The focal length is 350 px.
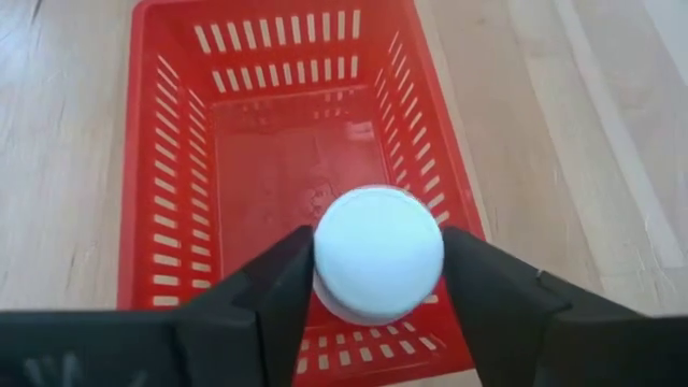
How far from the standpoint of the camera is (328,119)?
7.28 inches

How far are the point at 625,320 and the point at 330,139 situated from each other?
149mm

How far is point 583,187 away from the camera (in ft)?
0.57

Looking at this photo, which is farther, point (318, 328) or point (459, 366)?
point (318, 328)

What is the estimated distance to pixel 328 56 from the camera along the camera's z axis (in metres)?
0.18

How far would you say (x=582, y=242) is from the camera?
162mm

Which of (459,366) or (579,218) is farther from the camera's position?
(579,218)

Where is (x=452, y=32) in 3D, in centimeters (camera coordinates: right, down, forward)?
(6.6, -9.7, 21.1)

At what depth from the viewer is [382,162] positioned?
0.18m

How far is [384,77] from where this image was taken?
0.17 m

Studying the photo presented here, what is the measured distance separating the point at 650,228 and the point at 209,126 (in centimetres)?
22.3

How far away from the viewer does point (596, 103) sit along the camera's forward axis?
7.68 inches

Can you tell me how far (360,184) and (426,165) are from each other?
4.1 cm

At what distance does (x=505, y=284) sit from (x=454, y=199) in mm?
53

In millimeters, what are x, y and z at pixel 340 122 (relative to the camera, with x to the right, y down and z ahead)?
(-2, -37, 185)

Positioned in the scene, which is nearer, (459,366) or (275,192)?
(459,366)

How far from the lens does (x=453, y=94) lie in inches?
7.65

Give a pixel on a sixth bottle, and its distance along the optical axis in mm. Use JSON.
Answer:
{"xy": [378, 253], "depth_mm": 90}
